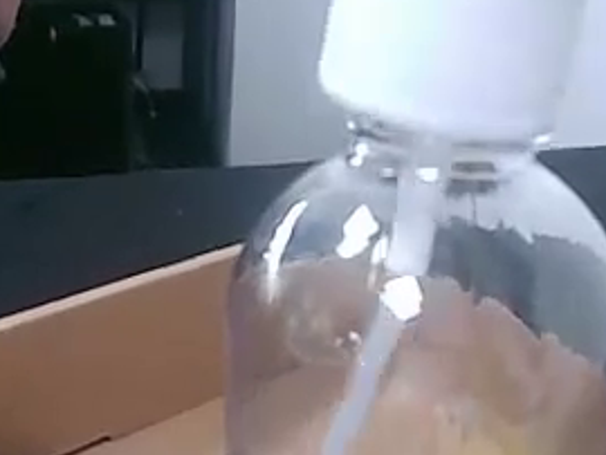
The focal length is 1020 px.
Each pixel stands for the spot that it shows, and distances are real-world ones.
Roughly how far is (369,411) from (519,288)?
0.059ft

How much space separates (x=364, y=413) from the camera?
0.308 ft

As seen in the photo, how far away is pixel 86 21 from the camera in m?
1.786

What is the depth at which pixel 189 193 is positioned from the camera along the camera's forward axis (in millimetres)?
452

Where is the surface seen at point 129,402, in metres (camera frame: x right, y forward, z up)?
(-0.052, 0.307, -0.053)

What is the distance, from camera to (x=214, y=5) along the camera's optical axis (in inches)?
81.11

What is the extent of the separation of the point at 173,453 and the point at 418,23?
0.239 metres

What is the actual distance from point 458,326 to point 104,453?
23.0 cm

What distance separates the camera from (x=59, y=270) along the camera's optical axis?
1.282ft

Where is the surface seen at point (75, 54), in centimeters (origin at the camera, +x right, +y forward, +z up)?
(-37.9, 176.5, 28.6)

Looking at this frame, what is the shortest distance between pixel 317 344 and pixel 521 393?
20mm

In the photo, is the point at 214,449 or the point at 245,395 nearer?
the point at 245,395

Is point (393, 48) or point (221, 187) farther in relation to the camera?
point (221, 187)

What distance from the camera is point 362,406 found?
0.308 feet

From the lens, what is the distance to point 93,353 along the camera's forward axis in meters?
0.293

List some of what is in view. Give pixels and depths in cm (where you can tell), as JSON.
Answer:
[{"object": "clear bottle", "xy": [425, 420]}, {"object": "cardboard box", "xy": [66, 397], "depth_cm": 29.1}]

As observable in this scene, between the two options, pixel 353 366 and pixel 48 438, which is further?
pixel 48 438

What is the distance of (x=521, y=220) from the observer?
0.093m
